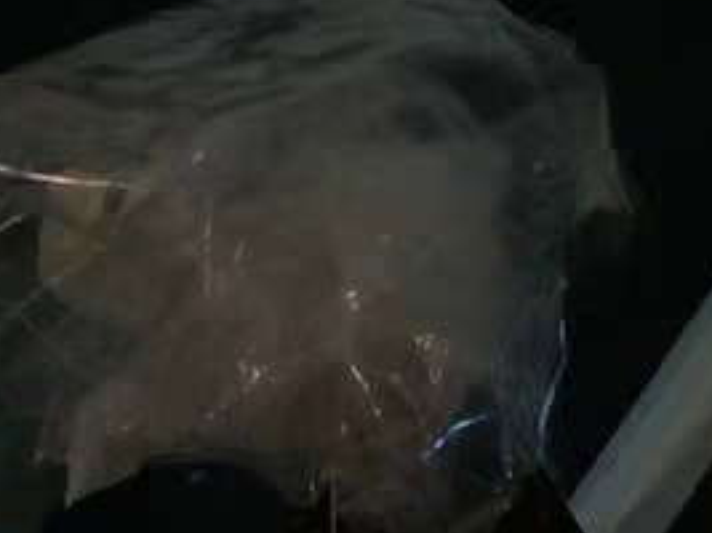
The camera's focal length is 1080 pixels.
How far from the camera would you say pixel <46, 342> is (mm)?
110 mm.

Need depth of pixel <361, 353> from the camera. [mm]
93 mm.

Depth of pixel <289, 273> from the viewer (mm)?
95 mm.

